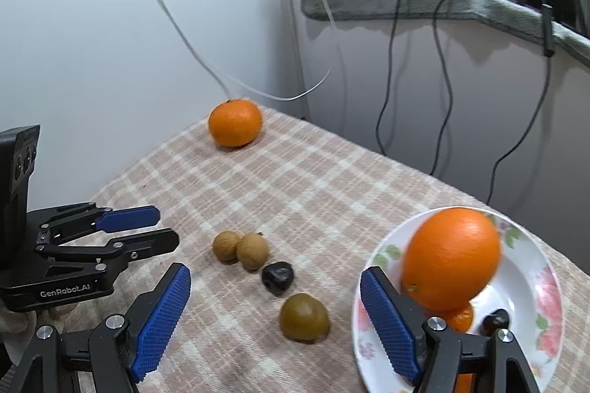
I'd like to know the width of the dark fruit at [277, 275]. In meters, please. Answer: 0.025 meters
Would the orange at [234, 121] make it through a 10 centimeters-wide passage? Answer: yes
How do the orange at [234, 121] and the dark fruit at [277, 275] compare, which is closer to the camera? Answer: the dark fruit
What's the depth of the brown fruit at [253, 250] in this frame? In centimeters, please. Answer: 20.8 centimeters
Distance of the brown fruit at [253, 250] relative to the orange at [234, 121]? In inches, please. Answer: 7.0 inches
